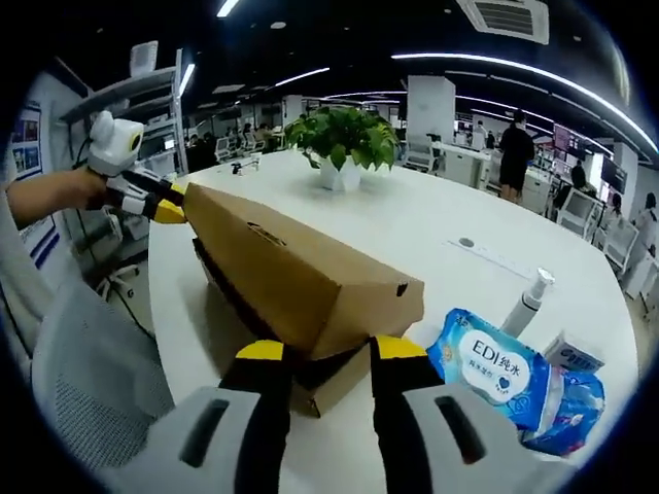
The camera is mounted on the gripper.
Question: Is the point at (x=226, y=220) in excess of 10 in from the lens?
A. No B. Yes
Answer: A.

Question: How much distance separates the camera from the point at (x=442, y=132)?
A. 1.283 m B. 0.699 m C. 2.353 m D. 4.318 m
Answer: D.

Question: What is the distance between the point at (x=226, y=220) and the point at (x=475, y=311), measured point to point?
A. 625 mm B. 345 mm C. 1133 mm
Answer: B.

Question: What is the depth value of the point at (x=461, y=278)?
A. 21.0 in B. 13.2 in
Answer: B.

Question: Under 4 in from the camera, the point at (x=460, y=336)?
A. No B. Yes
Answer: A.

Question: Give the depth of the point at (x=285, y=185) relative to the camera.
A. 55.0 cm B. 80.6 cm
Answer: B.

